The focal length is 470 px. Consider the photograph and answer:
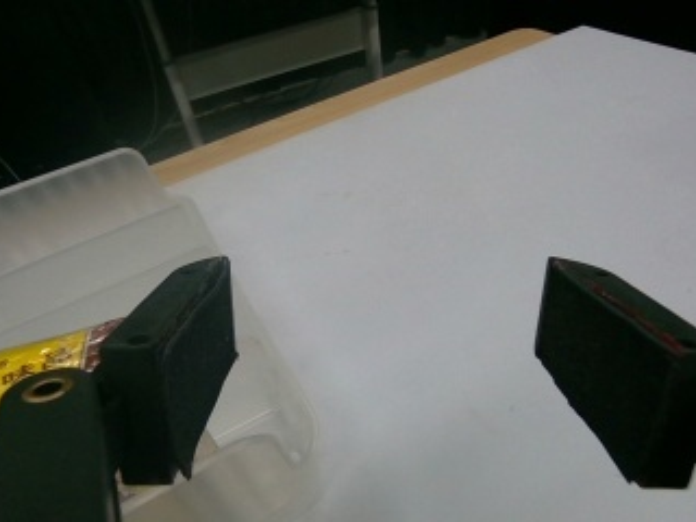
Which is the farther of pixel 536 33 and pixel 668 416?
pixel 536 33

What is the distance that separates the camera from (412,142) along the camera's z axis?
1.426ft

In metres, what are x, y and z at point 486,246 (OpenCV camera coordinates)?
(0.095, -0.010, 0.325)

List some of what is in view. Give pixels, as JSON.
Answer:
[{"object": "yellow-and-red packet", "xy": [5, 381]}]

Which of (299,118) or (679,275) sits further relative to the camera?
(299,118)

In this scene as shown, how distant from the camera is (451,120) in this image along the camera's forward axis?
0.457 m

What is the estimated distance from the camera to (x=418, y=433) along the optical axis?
235 millimetres

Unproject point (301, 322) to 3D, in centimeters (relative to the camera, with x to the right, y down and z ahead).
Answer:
(-2.9, 3.9, 29.5)

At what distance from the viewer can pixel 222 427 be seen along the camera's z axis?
242 millimetres

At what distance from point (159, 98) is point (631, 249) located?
5.336ft

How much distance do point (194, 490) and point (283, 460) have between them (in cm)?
3.1

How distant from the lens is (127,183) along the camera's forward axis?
1.003 feet

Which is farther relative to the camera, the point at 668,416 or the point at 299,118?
the point at 299,118

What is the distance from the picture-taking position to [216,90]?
60.39 inches

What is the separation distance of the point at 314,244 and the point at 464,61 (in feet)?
1.241

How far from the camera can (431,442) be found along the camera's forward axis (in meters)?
0.232

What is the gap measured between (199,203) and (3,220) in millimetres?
149

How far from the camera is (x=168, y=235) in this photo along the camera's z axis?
0.299m
